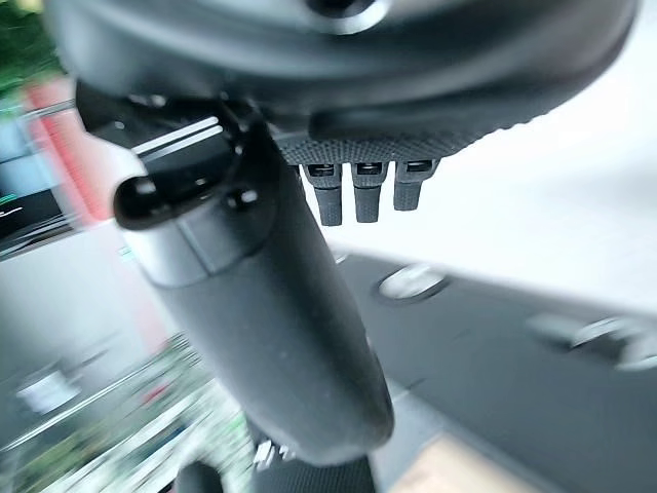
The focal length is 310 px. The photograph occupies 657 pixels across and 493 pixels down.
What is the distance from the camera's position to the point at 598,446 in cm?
37.6

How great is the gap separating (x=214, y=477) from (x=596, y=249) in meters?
0.706

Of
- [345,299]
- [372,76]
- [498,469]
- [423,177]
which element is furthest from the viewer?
[498,469]

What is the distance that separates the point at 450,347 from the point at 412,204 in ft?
1.693

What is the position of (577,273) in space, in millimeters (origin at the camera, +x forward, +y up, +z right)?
(611, -36, 503)

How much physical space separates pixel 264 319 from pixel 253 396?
0.021 metres

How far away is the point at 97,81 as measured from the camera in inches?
1.80

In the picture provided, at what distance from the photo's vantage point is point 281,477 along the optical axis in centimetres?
10.7

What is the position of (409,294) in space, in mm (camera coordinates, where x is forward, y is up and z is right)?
(785, -99, 214)

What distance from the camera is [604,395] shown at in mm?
425

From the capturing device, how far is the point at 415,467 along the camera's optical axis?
0.482m

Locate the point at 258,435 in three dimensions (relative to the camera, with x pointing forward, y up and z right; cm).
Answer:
(12.1, -7.1, -2.6)

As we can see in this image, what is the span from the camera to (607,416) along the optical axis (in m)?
0.401

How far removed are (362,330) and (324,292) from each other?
0.022 meters

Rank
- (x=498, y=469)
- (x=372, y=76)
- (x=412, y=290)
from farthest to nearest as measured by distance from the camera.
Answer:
1. (x=412, y=290)
2. (x=498, y=469)
3. (x=372, y=76)

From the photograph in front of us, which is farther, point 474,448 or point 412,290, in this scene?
point 412,290

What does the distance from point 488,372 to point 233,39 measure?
1.965 ft

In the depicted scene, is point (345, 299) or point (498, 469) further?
point (498, 469)

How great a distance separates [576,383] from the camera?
1.487ft

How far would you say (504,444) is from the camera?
418mm

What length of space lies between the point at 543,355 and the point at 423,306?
0.253 meters

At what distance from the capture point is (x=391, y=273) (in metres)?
0.905

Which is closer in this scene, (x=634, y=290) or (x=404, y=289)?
(x=634, y=290)
